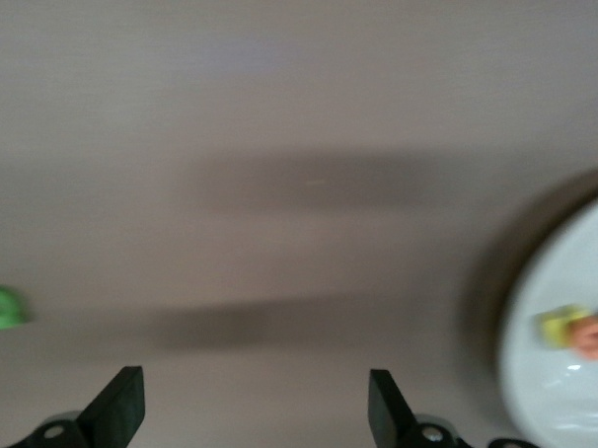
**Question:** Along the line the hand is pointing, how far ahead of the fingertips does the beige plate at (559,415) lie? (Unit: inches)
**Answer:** About 3.1 inches

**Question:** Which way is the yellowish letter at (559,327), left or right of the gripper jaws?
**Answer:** Right

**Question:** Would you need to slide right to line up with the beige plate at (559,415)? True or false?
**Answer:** True

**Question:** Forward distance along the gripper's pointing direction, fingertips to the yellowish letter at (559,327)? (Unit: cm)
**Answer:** About 6.4 centimetres

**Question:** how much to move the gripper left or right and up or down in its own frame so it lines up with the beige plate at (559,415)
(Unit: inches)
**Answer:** Right by 7.6 inches, then down by 2.7 inches

